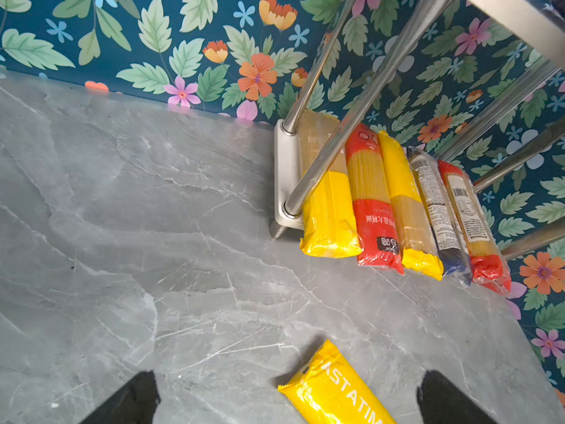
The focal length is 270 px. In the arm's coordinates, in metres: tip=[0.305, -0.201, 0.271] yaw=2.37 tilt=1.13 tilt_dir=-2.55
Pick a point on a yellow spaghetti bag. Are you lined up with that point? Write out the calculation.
Yellow spaghetti bag: pixel (327, 392)
Spot straight below the gripper: (191, 420)
Error right in the picture ≈ 0.147 m
Error up in the picture ≈ 0.028 m
Picture right, in the arm's axes = (cos(yaw), sin(yaw)) = (cos(2.37), sin(2.37)) = (-0.717, 0.697)
Picture up, in the arm's axes = (-sin(yaw), cos(yaw)) = (-0.697, -0.717)
Move = error right * picture right + error up * picture up = 0.147 * (-0.717, 0.697) + 0.028 * (-0.697, -0.717) = (-0.125, 0.082) m
Target = tip + move = (0.305, -0.201) + (-0.125, 0.082) = (0.180, -0.119) m
Length of the move = sqrt((-0.125)^2 + 0.082^2) = 0.149 m
Lined up (within 0.02 m)? 0.149 >= 0.02, so no
